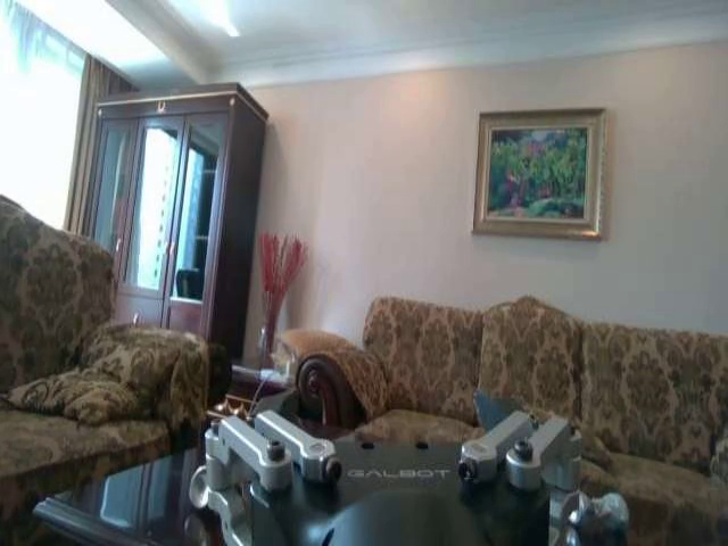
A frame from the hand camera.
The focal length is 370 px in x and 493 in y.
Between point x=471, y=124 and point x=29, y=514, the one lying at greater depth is point x=471, y=124.
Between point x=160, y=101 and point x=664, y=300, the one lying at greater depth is point x=160, y=101.
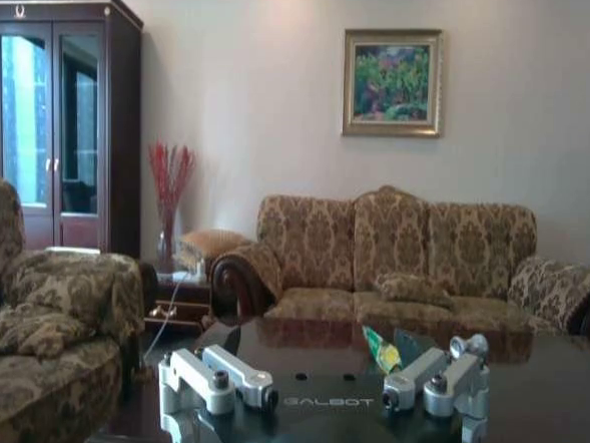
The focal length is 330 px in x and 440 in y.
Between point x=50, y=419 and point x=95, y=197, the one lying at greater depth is point x=95, y=197.
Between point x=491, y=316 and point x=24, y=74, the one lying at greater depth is point x=24, y=74.
